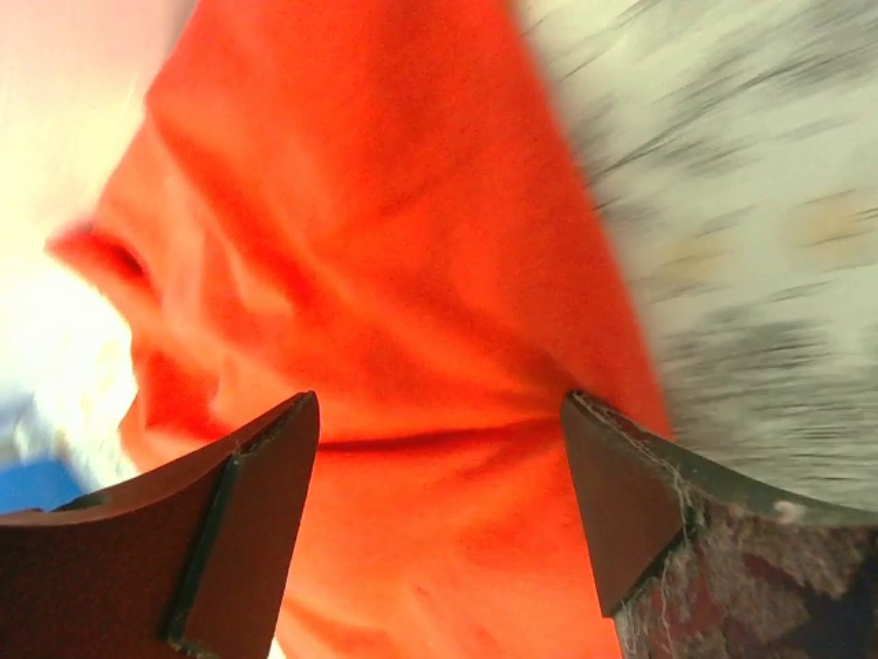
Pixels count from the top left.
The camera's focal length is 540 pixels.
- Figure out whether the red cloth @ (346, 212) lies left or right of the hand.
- Left
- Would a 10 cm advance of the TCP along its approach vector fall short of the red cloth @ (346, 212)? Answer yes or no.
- No
